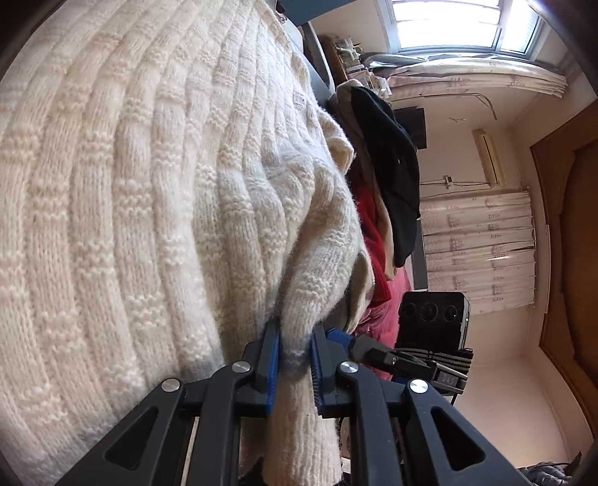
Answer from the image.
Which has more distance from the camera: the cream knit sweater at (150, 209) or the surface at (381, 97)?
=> the surface at (381, 97)
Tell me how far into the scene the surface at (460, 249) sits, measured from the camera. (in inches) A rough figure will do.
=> 98in
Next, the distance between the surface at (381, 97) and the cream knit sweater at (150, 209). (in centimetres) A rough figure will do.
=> 171cm
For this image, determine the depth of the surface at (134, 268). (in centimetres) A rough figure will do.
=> 7cm
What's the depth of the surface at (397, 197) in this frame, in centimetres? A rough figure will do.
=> 45cm
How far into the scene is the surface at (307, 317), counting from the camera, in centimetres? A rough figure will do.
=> 11cm
